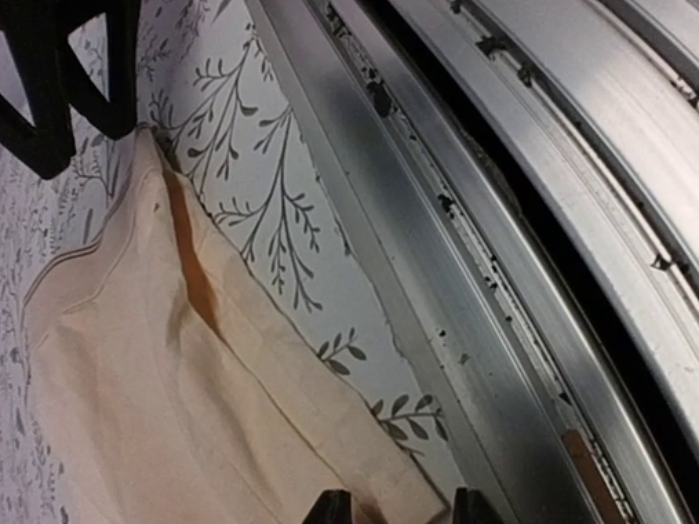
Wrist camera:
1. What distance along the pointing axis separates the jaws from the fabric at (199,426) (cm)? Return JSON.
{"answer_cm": 3.6}
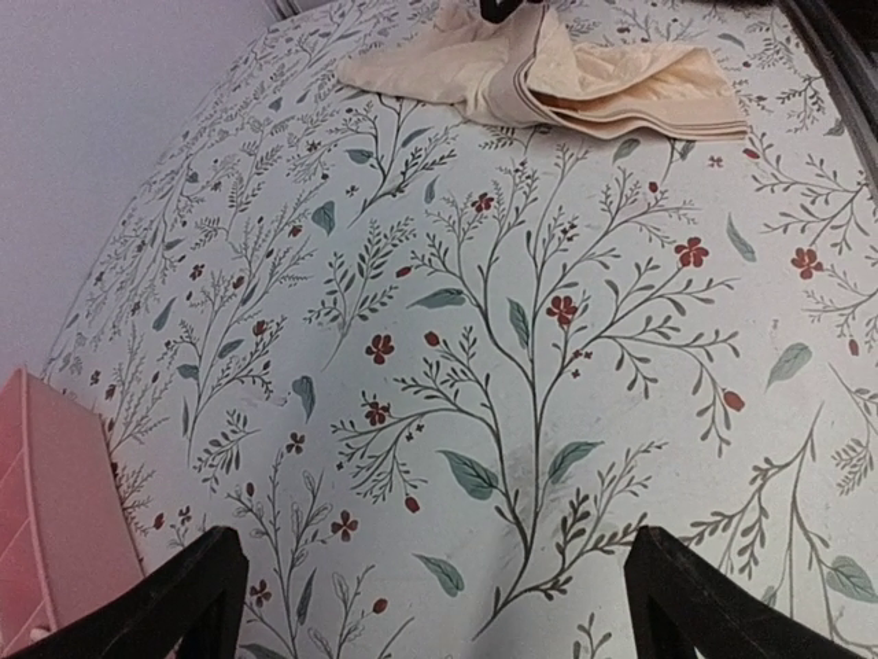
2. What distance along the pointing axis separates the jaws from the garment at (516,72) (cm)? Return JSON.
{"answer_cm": 24.9}
